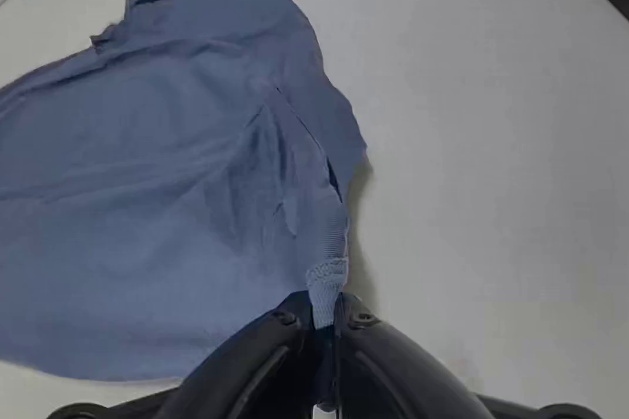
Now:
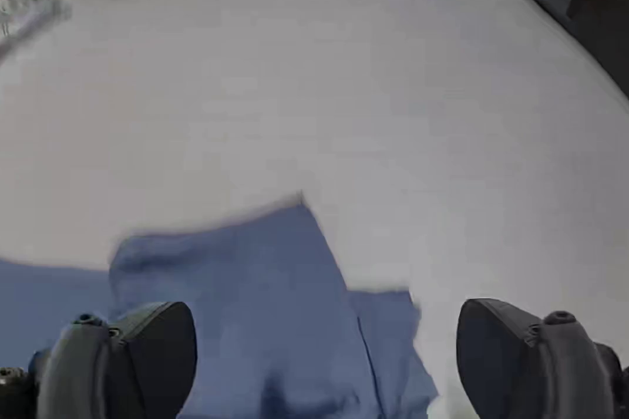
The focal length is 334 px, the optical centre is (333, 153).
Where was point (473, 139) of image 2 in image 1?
[453, 36]
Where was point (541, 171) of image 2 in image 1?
[535, 68]
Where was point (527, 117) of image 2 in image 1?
[512, 16]
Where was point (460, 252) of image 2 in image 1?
[450, 154]
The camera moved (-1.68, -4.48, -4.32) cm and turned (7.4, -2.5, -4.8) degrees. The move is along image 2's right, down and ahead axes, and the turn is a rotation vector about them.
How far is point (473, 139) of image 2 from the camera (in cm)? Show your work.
In image 1: (453, 36)
Lens distortion: too large to triangulate
Depth ~ 32.8 cm
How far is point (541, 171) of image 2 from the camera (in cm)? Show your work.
In image 1: (535, 68)
Lens distortion: too large to triangulate
Depth ~ 29.7 cm
